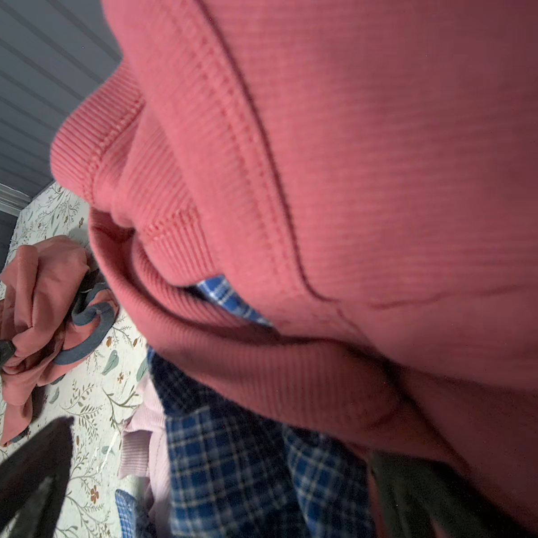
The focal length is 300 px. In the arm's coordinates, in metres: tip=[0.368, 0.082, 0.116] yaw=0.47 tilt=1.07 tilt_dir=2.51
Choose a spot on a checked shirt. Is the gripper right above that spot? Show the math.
Checked shirt: at (228, 465)
Where the gripper would land: (252, 433)
Gap right in the picture ~ -0.005 m
Gap up in the picture ~ -0.009 m
Picture right, in the arm's axes = (cos(yaw), sin(yaw)) = (cos(0.47), sin(0.47)) = (0.892, 0.453)
Picture up, in the arm's axes = (-sin(yaw), cos(yaw)) = (-0.453, 0.892)
Move = gap right * picture right + gap up * picture up = -0.005 * (0.892, 0.453) + (-0.009) * (-0.453, 0.892) = (0.000, -0.010) m
Target = tip + move = (0.368, 0.082) + (0.000, -0.010) = (0.368, 0.072) m
Distance to move = sqrt(0.000**2 + (-0.010)**2) = 0.010 m
Lined up (within 0.02 m)? 0.010 < 0.02, so yes
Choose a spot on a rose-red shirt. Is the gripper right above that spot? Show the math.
Rose-red shirt: at (414, 186)
Where the gripper would land: (252, 433)
Gap right in the picture ~ 0.068 m
Gap up in the picture ~ 0.034 m
Picture right, in the arm's axes = (cos(yaw), sin(yaw)) = (cos(0.47), sin(0.47)) = (0.892, 0.453)
Picture up, in the arm's axes = (-sin(yaw), cos(yaw)) = (-0.453, 0.892)
Move = gap right * picture right + gap up * picture up = 0.068 * (0.892, 0.453) + 0.034 * (-0.453, 0.892) = (0.045, 0.061) m
Target = tip + move = (0.368, 0.082) + (0.045, 0.061) = (0.413, 0.143) m
Distance to move = sqrt(0.045**2 + 0.061**2) = 0.076 m
Lined up (within 0.02 m)? 0.076 >= 0.02, so no
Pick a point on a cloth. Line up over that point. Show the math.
Cloth: at (42, 279)
Where the gripper would land: (252, 433)
Gap right in the picture ~ -0.319 m
Gap up in the picture ~ 0.146 m
Picture right, in the arm's axes = (cos(yaw), sin(yaw)) = (cos(0.47), sin(0.47)) = (0.892, 0.453)
Picture up, in the arm's axes = (-sin(yaw), cos(yaw)) = (-0.453, 0.892)
Move = gap right * picture right + gap up * picture up = -0.319 * (0.892, 0.453) + 0.146 * (-0.453, 0.892) = (-0.351, -0.014) m
Target = tip + move = (0.368, 0.082) + (-0.351, -0.014) = (0.017, 0.068) m
Distance to move = sqrt((-0.351)**2 + (-0.014)**2) = 0.351 m
Lined up already (within 0.02 m)? 0.351 >= 0.02, so no
